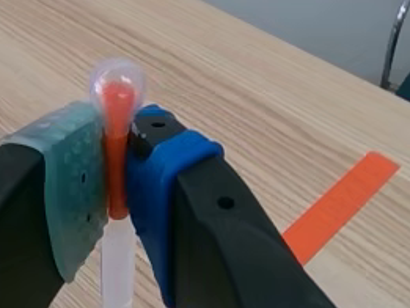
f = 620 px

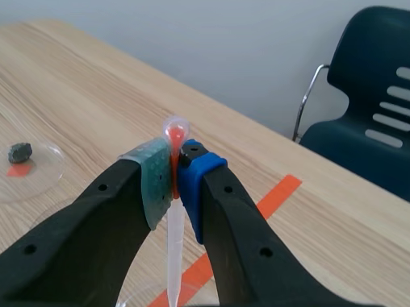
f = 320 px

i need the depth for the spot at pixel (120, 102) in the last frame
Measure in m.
The camera is 0.471 m from the spot at pixel (120, 102) in the last frame.
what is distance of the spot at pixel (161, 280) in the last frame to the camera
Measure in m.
Roughly 0.272 m from the viewpoint.
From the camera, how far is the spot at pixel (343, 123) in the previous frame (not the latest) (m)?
I'd estimate 0.397 m.
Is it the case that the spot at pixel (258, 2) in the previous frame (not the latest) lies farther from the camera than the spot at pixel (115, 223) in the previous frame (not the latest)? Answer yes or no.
yes
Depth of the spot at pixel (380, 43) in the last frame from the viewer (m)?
I'd estimate 0.803 m.
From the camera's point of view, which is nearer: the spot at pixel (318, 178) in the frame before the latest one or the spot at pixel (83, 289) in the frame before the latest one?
The spot at pixel (83, 289) in the frame before the latest one is closer.
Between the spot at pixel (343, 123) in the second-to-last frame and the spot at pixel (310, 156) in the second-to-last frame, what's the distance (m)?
Just about 0.042 m.
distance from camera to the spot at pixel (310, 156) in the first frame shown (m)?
That's 0.371 m.
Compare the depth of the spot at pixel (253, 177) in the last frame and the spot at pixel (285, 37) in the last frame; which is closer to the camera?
The spot at pixel (253, 177) in the last frame is in front.
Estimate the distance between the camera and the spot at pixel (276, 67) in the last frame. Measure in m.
Estimated at 0.971 m.
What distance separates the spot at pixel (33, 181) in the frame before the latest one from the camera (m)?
Roughly 0.095 m.
